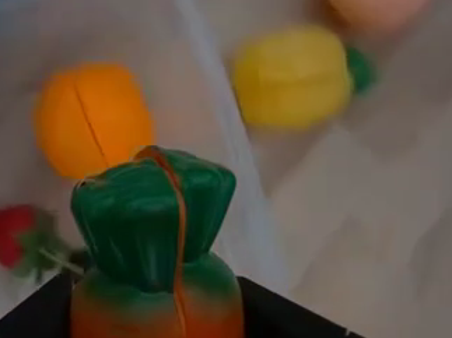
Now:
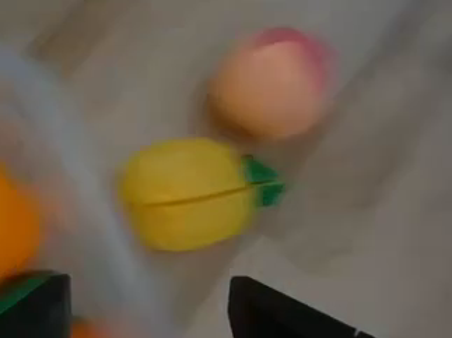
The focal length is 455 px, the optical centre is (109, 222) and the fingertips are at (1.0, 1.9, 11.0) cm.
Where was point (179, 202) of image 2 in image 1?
[292, 81]
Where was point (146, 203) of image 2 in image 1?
[265, 80]
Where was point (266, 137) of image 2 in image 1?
[365, 26]
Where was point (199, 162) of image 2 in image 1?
[312, 46]
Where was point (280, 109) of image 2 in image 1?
[389, 0]
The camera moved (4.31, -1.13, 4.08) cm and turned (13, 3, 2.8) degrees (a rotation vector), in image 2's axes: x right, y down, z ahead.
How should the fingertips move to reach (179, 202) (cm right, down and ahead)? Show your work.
In image 1: (292, 81)
Lens distortion: small
Corrected for the turn = (292, 81) rotated by (-13, -3, -2.8) degrees = (253, 182)
Disparity in x = 253 - 179 = 74 px
Pixels from centre = 253 - 109 = 144 px
Depth = (focal length × move right - pixels from centre × move ahead) / disparity = (455 × 4.31 - 144 × 4.08) / 74 = (1961.05 - 587.52) / 74 = 1373.53 / 74 = 18.6 cm
Right of the camera = (x - centre x) × depth / focal length = (179 - 109) × 18.6 / 455 = 2.9 cm
Down from the camera = (y - centre y) × depth / focal length = (202 - 222) × 18.6 / 455 = -0.8 cm
Offset = (right, down, depth) - fingertips = (2.9, -0.8, 18.6) - (1.0, 1.9, 11.0) = (1.9, -2.7, 7.6) cm
Would the fingertips close on that exact spot? no
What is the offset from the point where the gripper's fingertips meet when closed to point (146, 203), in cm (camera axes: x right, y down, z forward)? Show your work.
In image 1: (265, 80)
Lens distortion: small
Corrected for the turn = (265, 80) rotated by (-13, -3, -2.8) degrees = (228, 182)
Disparity in x = 228 - 146 = 82 px
Pixels from centre = 228 - 109 = 119 px
Depth = (focal length × move right - pixels from centre × move ahead) / disparity = (455 × 4.31 - 119 × 4.08) / 82 = (1961.05 - 485.52) / 82 = 1475.53 / 82 = 18.0 cm
Right of the camera = (x - centre x) × depth / focal length = (146 - 109) × 18.0 / 455 = 1.5 cm
Down from the camera = (y - centre y) × depth / focal length = (203 - 222) × 18.0 / 455 = -0.8 cm
Offset = (right, down, depth) - fingertips = (1.5, -0.8, 18.0) - (1.0, 1.9, 11.0) = (0.5, -2.7, 7.0) cm
Would the fingertips close on that exact spot? no
